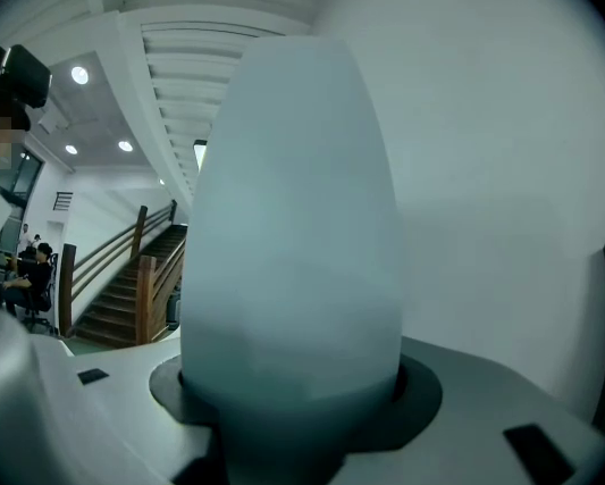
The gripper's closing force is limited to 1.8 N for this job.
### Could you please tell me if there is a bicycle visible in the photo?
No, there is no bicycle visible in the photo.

### Work out how far point (244,231) is from the camera's viewpoint.
0.067 m

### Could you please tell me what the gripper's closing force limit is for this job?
The gripper's closing force is limited to 1.8 N.

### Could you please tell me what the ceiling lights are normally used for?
They are normally used to light up the room.

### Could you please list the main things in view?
Large pale rounded object, staircase, wooden railings, ceiling lights, white wall, people

### Looking at this photo, is point (212,217) farther from the camera than point (148,233)?
no

### How far away does the panel located at (294,230) sit from the point where this was shot?
0.070 m

### Which sits in front relative to the camera, point (278,259) or point (422,145)?
point (278,259)

